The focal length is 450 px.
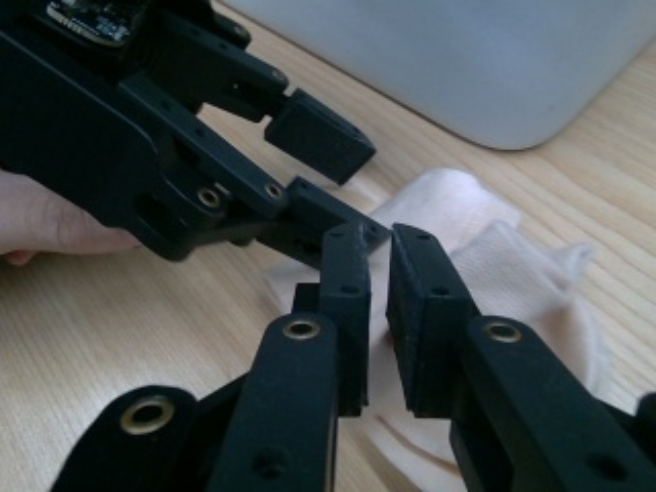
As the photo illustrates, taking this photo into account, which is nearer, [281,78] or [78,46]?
[78,46]

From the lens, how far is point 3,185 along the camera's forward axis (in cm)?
12.1

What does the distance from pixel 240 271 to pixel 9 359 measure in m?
0.087

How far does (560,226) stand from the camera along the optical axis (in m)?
0.173

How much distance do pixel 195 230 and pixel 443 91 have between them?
131 millimetres

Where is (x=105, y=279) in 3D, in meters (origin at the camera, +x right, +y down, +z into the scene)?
(-0.087, 0.013, 0.176)

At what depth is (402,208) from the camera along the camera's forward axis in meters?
0.166

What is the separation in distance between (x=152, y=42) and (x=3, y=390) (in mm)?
128

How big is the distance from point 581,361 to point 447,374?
0.281 feet

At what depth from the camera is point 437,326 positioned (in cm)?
6.8

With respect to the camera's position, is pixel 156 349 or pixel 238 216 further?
pixel 156 349

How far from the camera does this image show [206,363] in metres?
0.155

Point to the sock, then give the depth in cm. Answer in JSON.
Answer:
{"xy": [523, 269], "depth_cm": 11.4}

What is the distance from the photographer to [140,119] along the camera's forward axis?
9.7 centimetres

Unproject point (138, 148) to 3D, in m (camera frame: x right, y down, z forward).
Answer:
(-0.040, -0.021, 0.095)

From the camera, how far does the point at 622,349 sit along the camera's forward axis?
0.145 m

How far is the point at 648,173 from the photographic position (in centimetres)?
18.4

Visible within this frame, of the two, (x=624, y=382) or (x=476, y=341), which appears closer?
(x=476, y=341)
